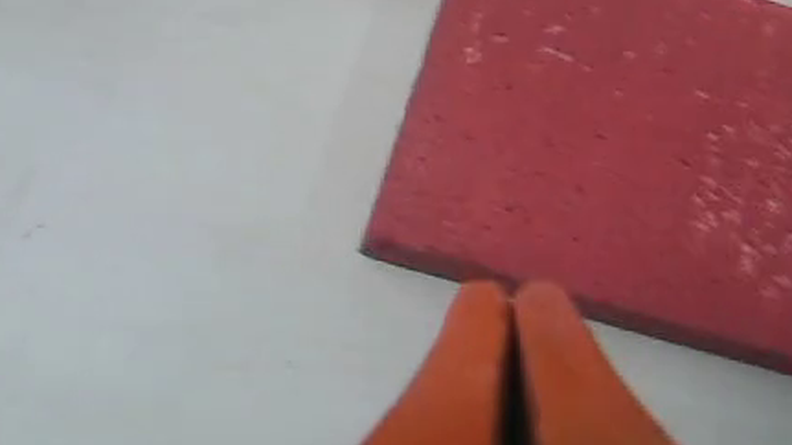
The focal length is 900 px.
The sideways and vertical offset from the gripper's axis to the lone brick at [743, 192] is 0.08 m right and 0.06 m down.
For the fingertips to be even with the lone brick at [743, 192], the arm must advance 0.17 m.
